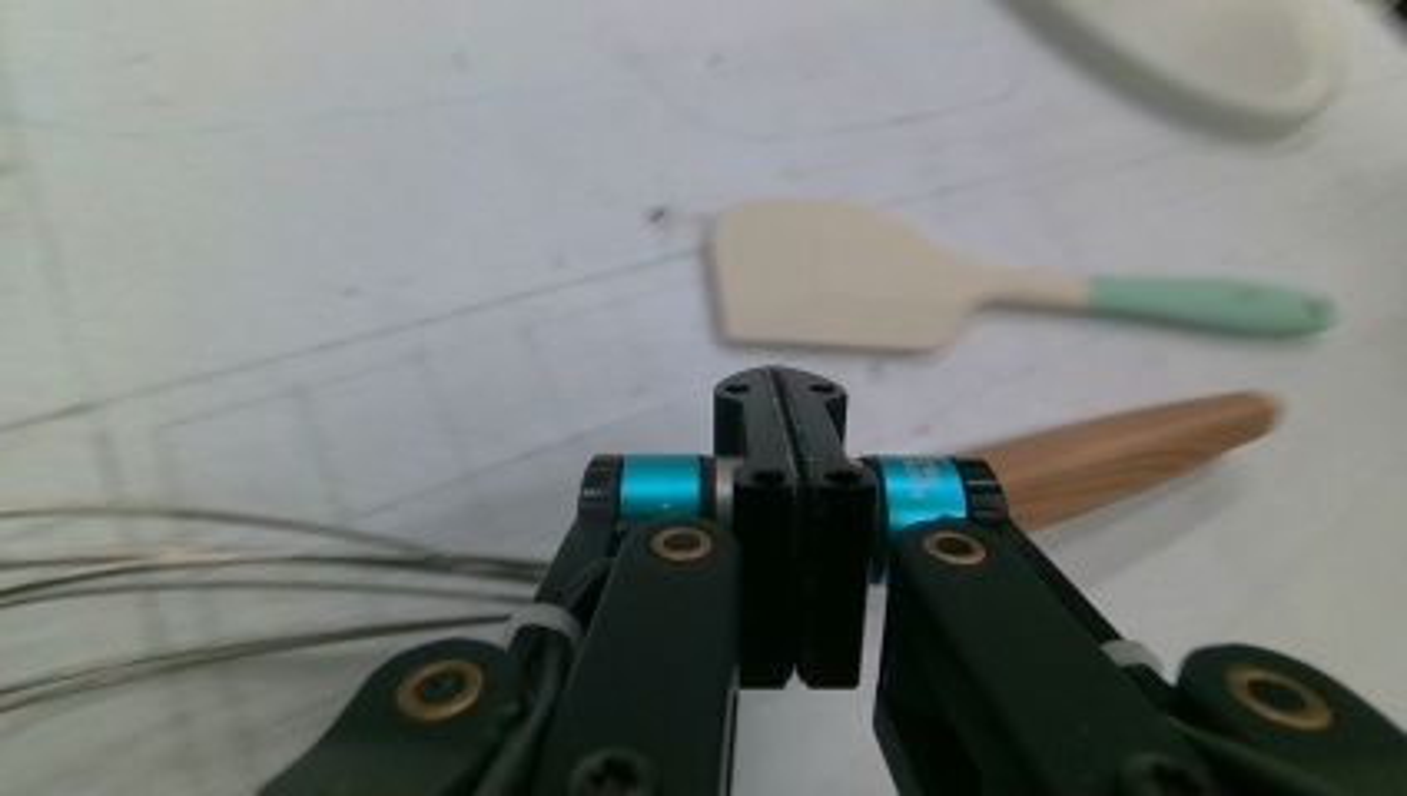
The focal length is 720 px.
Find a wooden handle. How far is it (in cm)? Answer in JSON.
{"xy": [1129, 456], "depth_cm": 15.3}
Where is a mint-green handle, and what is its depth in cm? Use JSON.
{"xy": [1209, 306], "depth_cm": 20.4}
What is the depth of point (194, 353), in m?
0.11
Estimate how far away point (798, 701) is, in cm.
12.2
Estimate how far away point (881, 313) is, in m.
0.16
